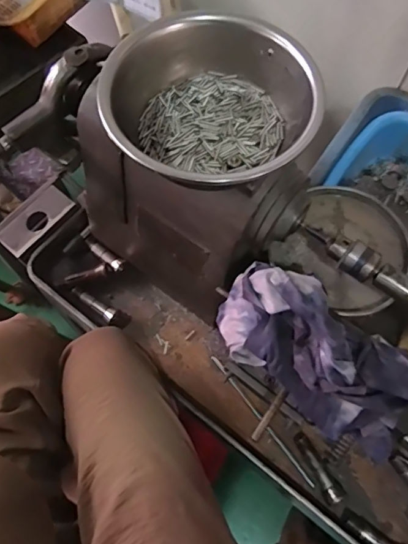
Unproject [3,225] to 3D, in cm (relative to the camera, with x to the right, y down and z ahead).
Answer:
(-29.4, -6.9, 66.9)

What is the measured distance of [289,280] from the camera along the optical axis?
0.397 m

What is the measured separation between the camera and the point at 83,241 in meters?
0.684

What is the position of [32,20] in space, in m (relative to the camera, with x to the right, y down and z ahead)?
(-0.298, -0.438, 0.764)

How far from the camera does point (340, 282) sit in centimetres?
48.4

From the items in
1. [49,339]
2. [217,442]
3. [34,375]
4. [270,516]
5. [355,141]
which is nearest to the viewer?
[34,375]

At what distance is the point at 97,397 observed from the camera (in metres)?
0.470

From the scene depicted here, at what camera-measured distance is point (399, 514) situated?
0.570 metres

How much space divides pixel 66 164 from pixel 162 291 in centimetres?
23.4

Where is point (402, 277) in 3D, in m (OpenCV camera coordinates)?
(0.177, 0.004, 0.414)

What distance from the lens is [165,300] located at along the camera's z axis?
2.172 feet

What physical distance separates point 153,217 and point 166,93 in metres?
0.139

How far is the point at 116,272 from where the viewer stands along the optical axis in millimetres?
660

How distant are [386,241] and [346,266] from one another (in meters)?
0.105

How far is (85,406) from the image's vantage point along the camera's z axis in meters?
0.470

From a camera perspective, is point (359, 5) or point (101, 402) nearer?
point (101, 402)

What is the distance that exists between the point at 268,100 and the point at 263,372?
26.2 cm

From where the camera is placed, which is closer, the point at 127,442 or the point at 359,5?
the point at 127,442

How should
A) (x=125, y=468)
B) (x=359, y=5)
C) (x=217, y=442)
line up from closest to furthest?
(x=125, y=468) < (x=359, y=5) < (x=217, y=442)

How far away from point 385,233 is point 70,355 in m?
0.372

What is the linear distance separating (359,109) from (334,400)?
0.413 metres

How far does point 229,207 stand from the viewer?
42.1cm

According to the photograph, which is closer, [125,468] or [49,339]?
[125,468]
